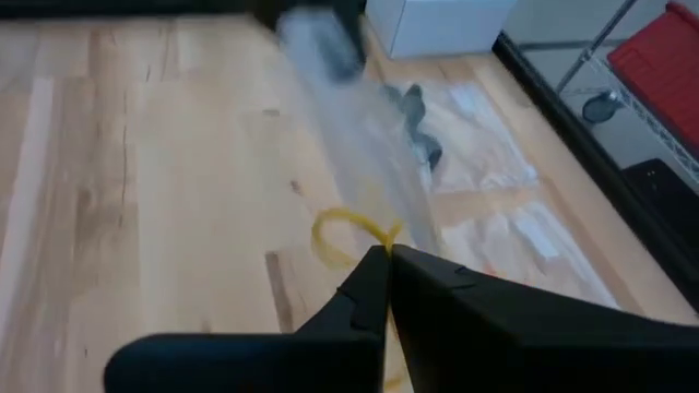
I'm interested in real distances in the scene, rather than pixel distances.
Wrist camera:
The straight-line distance between the spot at (298,221) and the spot at (398,74) is 23.7cm.
The spot at (132,162) is at a depth of 30.5cm.
In the depth comparison of the spot at (398,74) and the spot at (451,202), the closer one is the spot at (451,202).
Seen from the camera, the spot at (333,243) lies at a depth of 29.5cm.
